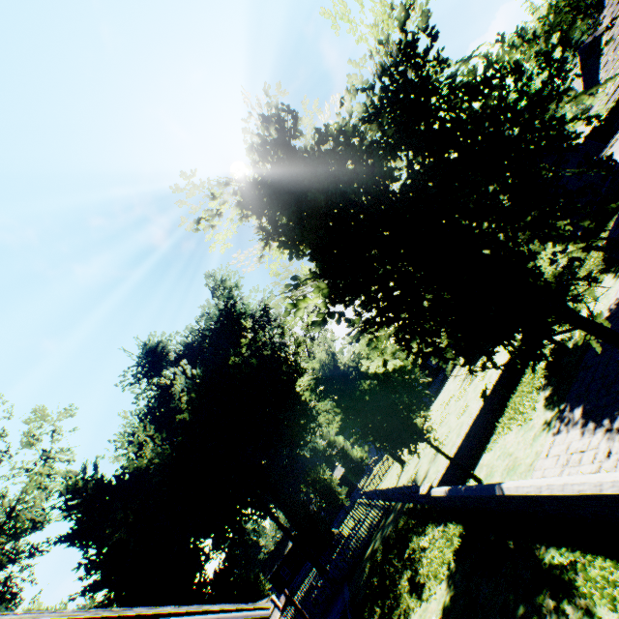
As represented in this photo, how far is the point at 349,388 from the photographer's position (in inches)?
472

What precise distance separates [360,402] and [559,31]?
2171 inches

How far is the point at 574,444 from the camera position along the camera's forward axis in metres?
7.33

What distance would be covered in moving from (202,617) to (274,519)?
23.0 meters

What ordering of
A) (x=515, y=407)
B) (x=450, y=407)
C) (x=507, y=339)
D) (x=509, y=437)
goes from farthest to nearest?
1. (x=450, y=407)
2. (x=515, y=407)
3. (x=509, y=437)
4. (x=507, y=339)

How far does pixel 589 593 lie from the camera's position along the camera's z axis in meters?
4.59

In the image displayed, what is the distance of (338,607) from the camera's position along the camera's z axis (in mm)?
17719

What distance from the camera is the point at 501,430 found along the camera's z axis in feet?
39.5

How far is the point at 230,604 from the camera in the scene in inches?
225

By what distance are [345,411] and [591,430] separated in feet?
24.7

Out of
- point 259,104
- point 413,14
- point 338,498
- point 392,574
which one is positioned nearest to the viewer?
point 413,14

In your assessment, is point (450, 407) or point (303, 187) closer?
point (303, 187)

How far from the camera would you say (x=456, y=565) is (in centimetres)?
879

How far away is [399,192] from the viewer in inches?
139

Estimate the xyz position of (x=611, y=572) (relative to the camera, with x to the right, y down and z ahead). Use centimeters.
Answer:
(444, 385, 454)

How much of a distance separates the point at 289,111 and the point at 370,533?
83.7 ft

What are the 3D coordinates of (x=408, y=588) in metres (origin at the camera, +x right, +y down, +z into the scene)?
(3.37, 9.48, 10.52)

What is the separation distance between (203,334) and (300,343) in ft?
69.2

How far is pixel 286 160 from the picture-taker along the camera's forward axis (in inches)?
210

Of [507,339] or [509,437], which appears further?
[509,437]

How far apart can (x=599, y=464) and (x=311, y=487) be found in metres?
38.3

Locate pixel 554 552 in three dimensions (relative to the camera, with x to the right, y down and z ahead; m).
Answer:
(4.59, 4.55, 5.79)

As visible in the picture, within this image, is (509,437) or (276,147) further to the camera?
(509,437)
